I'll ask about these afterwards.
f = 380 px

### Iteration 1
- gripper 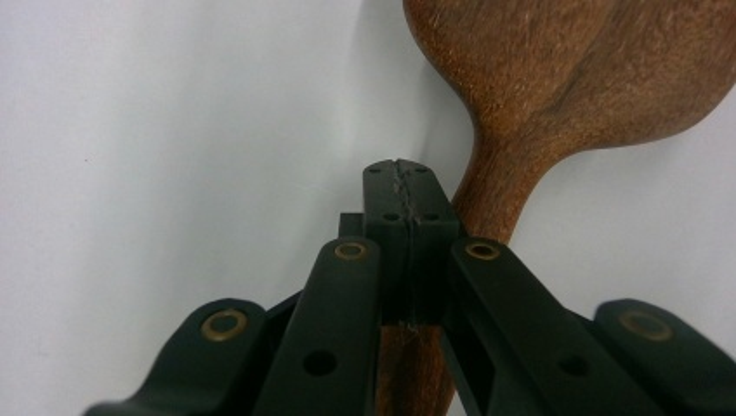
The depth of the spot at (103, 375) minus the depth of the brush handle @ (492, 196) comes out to 32 mm.
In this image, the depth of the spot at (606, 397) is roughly 44 mm.
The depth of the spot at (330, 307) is 61 mm.
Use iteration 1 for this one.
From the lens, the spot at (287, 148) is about 119 mm away.

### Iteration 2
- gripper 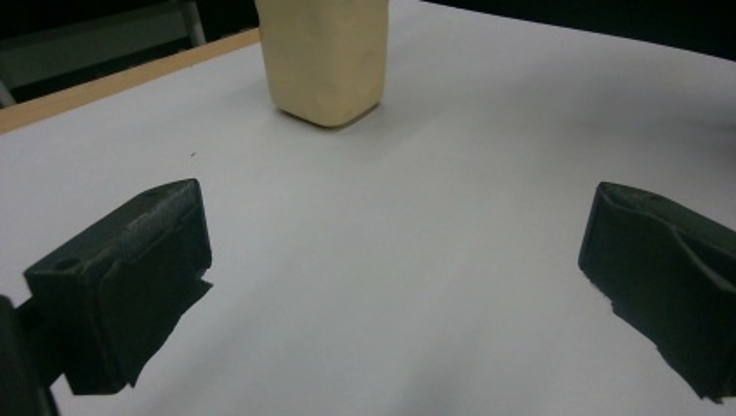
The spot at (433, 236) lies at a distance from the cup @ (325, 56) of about 146 mm.
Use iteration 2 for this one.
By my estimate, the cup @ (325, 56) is 263 mm from the camera.

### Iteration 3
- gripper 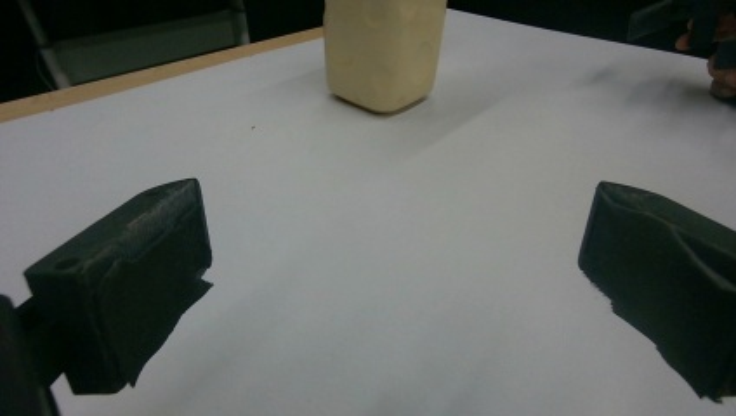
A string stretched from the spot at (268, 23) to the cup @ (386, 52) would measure 1746 mm.
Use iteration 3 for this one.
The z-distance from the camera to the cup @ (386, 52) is 284 mm.
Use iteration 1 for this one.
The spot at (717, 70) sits 90 mm from the camera.
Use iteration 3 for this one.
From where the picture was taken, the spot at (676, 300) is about 65 mm away.
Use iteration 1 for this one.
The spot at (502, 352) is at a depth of 54 mm.
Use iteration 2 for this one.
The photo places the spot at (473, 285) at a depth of 197 mm.
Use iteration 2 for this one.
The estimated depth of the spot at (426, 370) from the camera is 162 mm.
